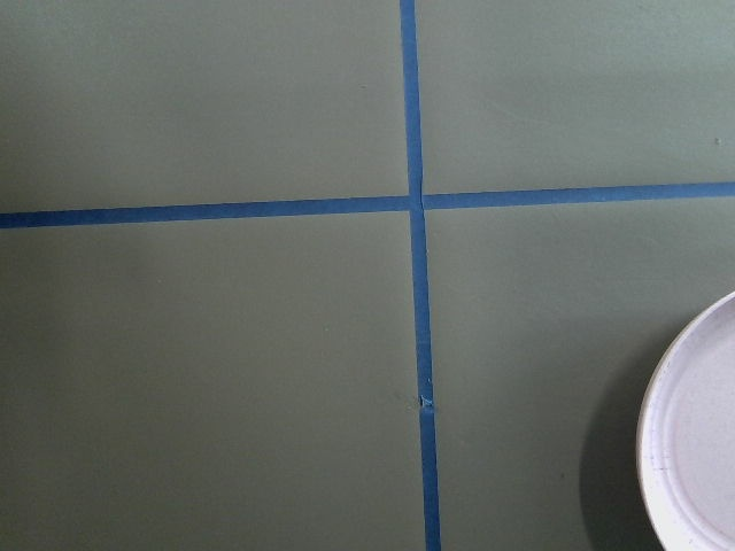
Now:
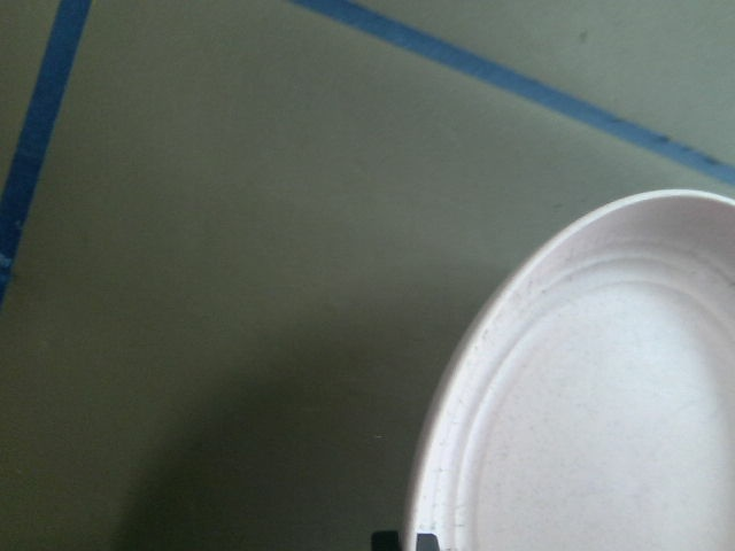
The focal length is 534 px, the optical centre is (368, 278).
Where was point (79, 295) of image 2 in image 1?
[470, 409]
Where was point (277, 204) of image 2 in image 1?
[558, 321]
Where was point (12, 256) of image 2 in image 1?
[431, 399]
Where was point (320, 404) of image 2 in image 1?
[624, 432]
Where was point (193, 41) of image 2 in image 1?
[483, 249]
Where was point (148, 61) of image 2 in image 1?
[464, 269]
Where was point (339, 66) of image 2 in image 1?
[566, 227]
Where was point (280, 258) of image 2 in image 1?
[570, 352]
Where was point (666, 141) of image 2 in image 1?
out of view
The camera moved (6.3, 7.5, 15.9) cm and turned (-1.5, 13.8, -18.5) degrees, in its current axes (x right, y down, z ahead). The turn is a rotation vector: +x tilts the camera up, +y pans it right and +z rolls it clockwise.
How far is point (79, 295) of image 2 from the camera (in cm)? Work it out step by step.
Same point in image 1: (470, 409)
Lens distortion: small
Without the rotation = (470, 409) rotated by (1.5, -13.8, 18.5) degrees = (298, 398)
Shift in x = 298 - 79 = 219 px
Pixels from centre = 298 - 368 = -70 px
Depth = (focal length × move right - pixels from centre × move ahead) / shift = (534 × 6.3 - (-70) × 15.9) / 219 = (3364.2 - (-1113)) / 219 = 4477.2 / 219 = 20.4 cm
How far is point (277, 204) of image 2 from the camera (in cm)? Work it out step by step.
Same point in image 1: (558, 321)
Lens distortion: small
Without the rotation = (558, 321) rotated by (1.5, -13.8, 18.5) degrees = (404, 340)
Shift in y = 340 - 204 = 136 px
Pixels from centre = 340 - 278 = 62 px
Depth = (focal length × move down - pixels from centre × move ahead) / shift = (534 × 7.5 - 62 × 15.9) / 136 = (4005 - 985.8) / 136 = 3019.2 / 136 = 22.2 cm
